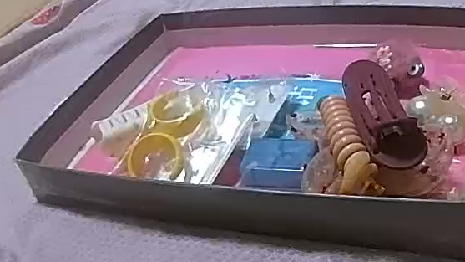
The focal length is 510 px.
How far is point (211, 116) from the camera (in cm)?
32.5
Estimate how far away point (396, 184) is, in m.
0.27
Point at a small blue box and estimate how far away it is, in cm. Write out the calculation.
Location: (274, 164)
Endpoints: (242, 163), (307, 164)
Size in the image = √((307 − 242)² + (164 − 163)²) = 65 px
Real size ≈ 3.8 cm
Distance from the camera = focal length × real size ÷ size in the image = 510 × 3.8 ÷ 65 = 29.8 cm
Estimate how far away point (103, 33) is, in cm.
52.9
